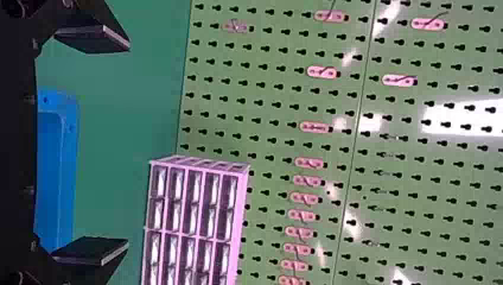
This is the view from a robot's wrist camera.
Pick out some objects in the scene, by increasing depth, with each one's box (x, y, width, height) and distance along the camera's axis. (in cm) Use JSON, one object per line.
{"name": "blue plastic bin", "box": [34, 90, 45, 162], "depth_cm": 22.9}
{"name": "pink compartment rack", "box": [141, 156, 108, 129], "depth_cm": 59.5}
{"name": "pink pegboard hook", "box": [412, 12, 36, 19], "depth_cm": 65.5}
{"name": "pink pegboard hook", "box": [382, 75, 36, 13], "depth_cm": 67.0}
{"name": "pink pegboard hook", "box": [314, 10, 35, 14], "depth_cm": 67.9}
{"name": "pink pegboard hook", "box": [307, 65, 32, 15], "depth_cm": 69.0}
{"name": "green pegboard", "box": [178, 0, 325, 285], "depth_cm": 69.1}
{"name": "pink pegboard hook", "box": [300, 121, 33, 12], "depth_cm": 70.6}
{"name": "pink pegboard hook", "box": [223, 19, 26, 14], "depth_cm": 70.9}
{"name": "pink pegboard hook", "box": [294, 157, 31, 13], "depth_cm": 71.4}
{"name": "pink pegboard hook", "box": [291, 192, 28, 15], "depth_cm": 71.9}
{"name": "pink pegboard hook", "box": [293, 176, 30, 12], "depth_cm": 71.9}
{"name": "pink pegboard hook", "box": [288, 209, 31, 14], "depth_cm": 72.3}
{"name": "pink pegboard hook", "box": [285, 227, 29, 14], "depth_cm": 72.7}
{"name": "pink pegboard hook", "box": [284, 243, 29, 12], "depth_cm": 73.0}
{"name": "pink pegboard hook", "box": [281, 260, 29, 12], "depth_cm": 73.4}

